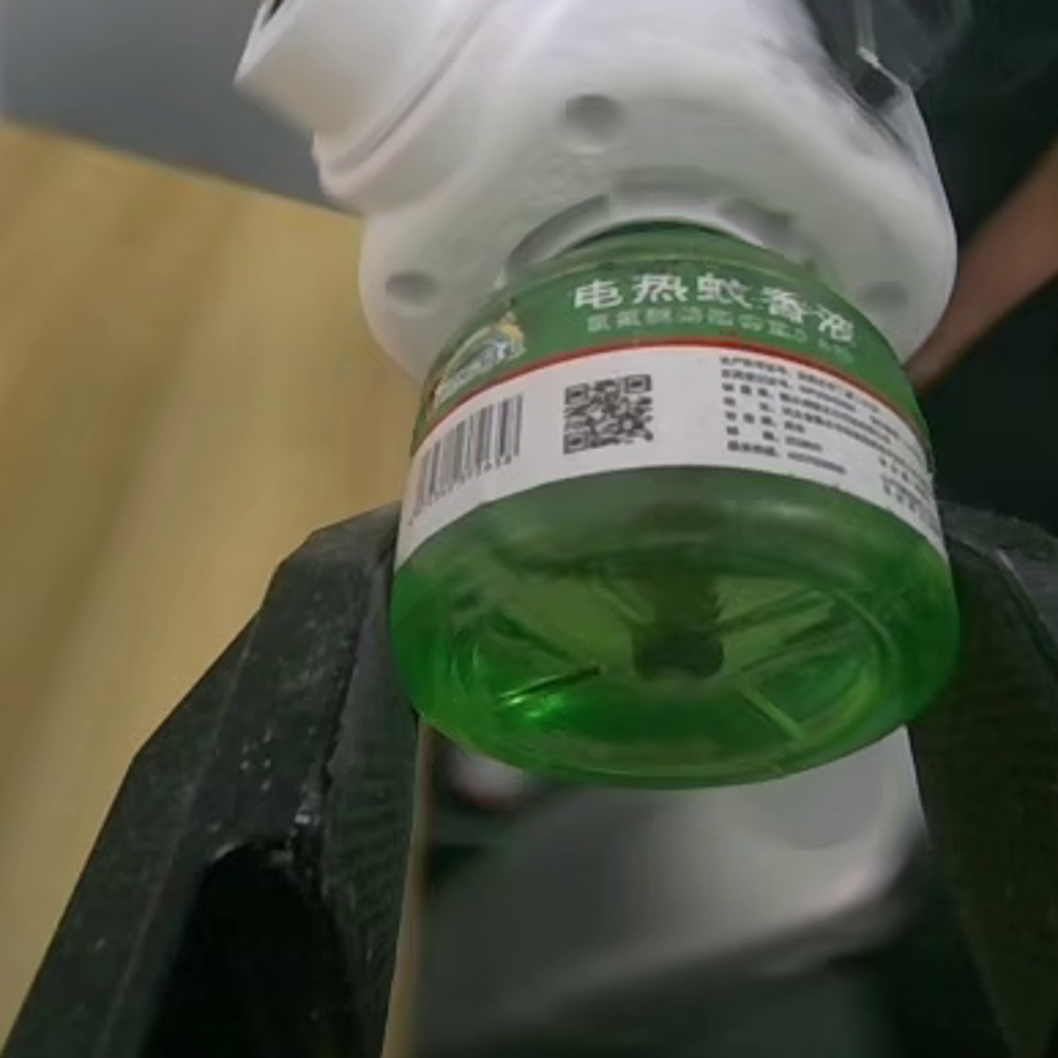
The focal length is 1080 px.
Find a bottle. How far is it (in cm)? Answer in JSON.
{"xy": [671, 539], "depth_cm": 6.5}
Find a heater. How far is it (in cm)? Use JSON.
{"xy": [621, 105], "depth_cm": 8.8}
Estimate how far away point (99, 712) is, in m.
0.300
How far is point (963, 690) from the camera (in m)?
0.076
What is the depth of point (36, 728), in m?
0.290
